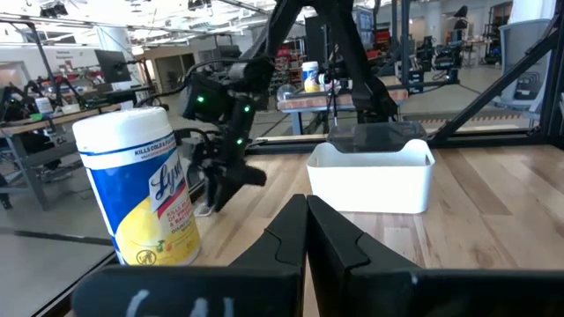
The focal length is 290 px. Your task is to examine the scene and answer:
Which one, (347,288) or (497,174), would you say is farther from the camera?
(497,174)

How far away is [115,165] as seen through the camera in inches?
12.24

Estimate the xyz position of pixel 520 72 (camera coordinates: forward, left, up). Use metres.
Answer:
(0.589, -0.493, 0.185)

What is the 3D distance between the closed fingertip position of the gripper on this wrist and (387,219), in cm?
35.9

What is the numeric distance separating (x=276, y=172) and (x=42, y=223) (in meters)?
2.870

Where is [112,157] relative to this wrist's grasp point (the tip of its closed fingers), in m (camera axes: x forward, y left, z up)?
(0.198, 0.196, 0.024)

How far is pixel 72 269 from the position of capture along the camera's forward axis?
1817mm

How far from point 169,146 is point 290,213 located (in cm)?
30.9

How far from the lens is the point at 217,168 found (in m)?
0.503

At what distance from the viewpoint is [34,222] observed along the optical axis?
2.559m

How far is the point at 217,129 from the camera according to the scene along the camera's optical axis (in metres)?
0.505

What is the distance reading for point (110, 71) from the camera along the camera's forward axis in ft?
10.692

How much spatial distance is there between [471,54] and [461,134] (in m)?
4.125

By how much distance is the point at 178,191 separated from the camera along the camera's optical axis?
36.8cm

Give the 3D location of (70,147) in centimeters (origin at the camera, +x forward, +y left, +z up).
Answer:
(305.8, 231.5, 15.0)

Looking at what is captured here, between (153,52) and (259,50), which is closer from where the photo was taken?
(259,50)

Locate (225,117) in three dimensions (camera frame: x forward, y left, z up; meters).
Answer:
(0.494, 0.102, 0.076)

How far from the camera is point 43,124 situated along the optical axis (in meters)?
2.056

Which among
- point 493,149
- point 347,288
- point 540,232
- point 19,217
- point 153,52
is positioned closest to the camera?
point 347,288

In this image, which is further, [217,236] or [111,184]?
[217,236]

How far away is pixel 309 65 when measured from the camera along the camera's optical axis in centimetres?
194.5

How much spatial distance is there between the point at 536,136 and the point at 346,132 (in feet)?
1.352

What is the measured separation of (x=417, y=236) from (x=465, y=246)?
0.057 meters

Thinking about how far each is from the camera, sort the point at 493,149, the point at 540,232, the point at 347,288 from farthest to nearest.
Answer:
1. the point at 493,149
2. the point at 540,232
3. the point at 347,288

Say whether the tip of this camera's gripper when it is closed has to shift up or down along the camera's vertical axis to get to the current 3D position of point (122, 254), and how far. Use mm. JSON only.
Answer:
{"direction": "down", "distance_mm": 98}

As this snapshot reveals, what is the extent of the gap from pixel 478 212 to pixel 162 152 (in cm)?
44.7

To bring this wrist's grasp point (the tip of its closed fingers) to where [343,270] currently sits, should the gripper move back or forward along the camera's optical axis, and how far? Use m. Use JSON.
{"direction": "back", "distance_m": 0.047}
